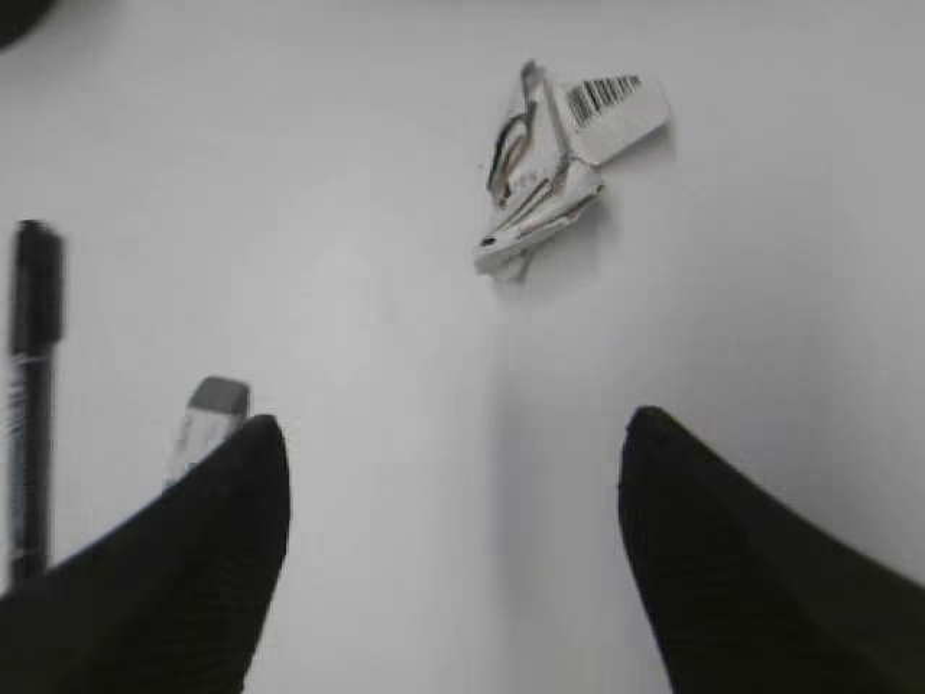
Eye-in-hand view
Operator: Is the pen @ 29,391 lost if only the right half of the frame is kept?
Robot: yes
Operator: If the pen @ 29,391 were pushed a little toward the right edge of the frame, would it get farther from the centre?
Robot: no
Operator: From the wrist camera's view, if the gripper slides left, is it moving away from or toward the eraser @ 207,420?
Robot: toward
